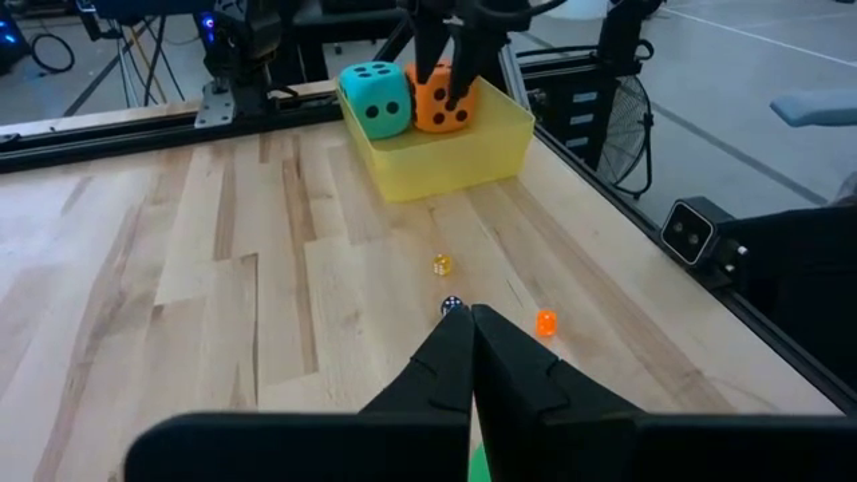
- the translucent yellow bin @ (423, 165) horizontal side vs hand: Left
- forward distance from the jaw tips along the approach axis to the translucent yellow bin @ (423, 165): 14.0 inches
